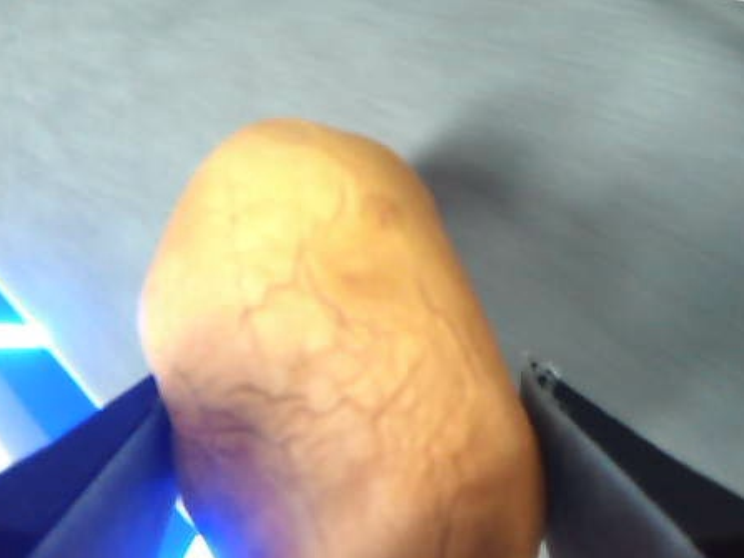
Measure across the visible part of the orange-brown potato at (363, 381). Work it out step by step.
True span: about 4.6 cm
Endpoints: (177, 456), (491, 331)
Apparent span = sqrt((491 - 177)^2 + (456 - 331)^2) = 338 px
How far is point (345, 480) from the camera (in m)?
0.086
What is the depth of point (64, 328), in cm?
19.8
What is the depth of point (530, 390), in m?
0.123
